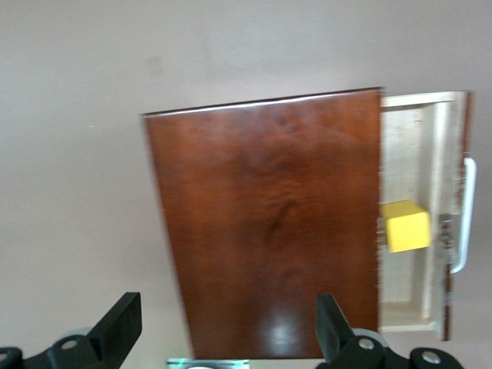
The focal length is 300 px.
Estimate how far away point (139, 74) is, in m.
0.518
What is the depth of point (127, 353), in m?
0.132
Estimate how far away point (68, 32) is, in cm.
50.9
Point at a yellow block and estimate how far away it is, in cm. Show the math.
Position in the image: (407, 221)
Endpoints: (403, 201), (411, 249)
Size in pixels = sqrt((411 - 403)**2 + (249 - 201)**2) = 49 px
True size ~ 6.6 cm
Distance = focal length * true size / size in pixels = 300 * 6.6 / 49 = 40.4 cm
